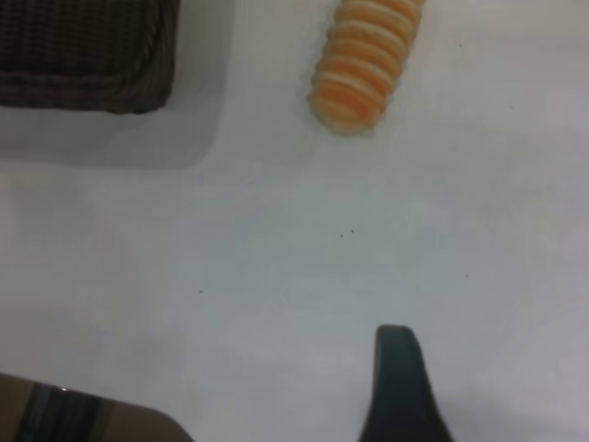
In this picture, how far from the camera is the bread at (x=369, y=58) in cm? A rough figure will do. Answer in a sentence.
It's 42cm away.
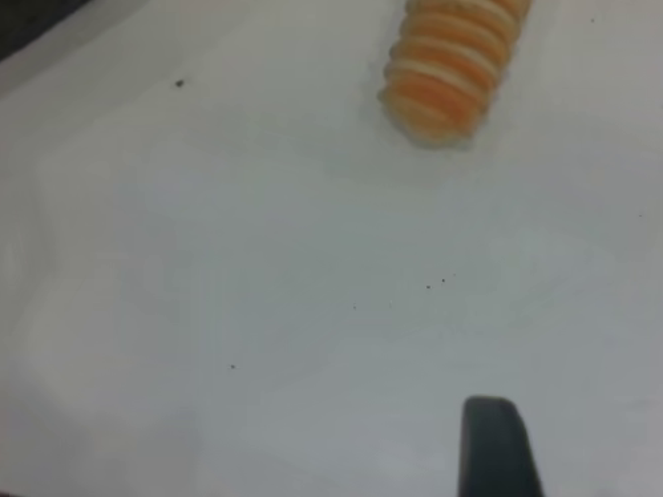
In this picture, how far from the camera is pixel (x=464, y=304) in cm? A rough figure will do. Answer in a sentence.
It's 42cm away.
